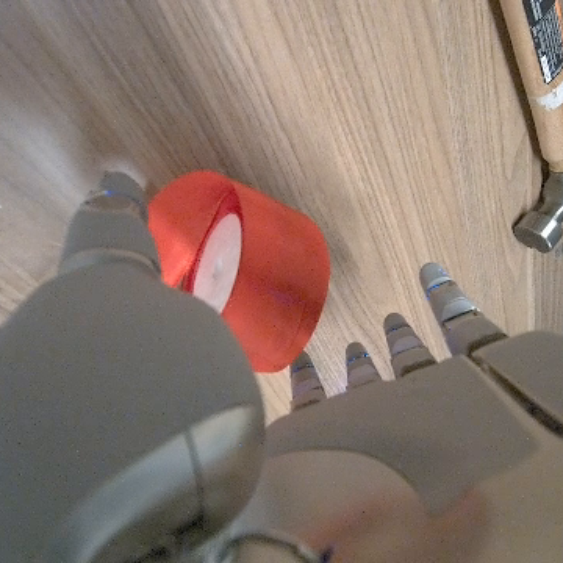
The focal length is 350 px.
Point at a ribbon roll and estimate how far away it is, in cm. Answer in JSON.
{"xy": [243, 249], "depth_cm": 14.1}
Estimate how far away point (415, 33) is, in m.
0.21
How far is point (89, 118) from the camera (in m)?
0.16
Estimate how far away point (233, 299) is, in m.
0.14
